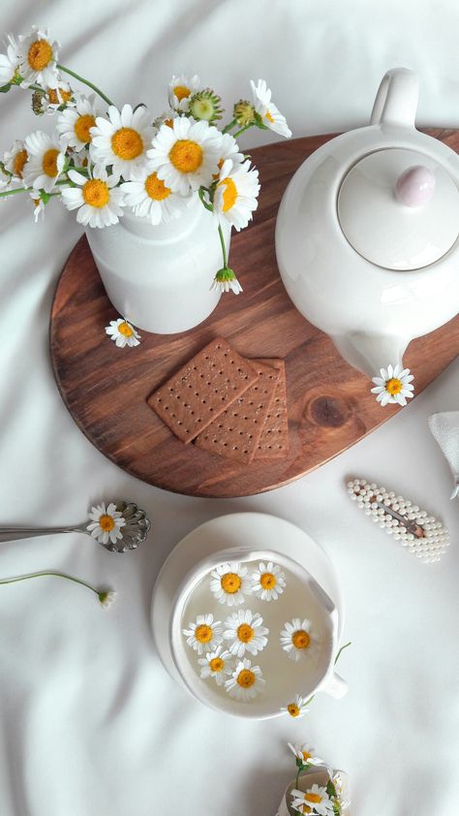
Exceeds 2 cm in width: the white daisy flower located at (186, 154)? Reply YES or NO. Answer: YES.
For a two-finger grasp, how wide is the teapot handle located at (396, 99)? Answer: 2 cm.
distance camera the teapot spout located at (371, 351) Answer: 59 cm.
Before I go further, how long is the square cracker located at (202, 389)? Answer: 6 cm.
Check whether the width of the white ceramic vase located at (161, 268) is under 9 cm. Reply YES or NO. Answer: YES.
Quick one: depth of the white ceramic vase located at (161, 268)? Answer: 58 cm.
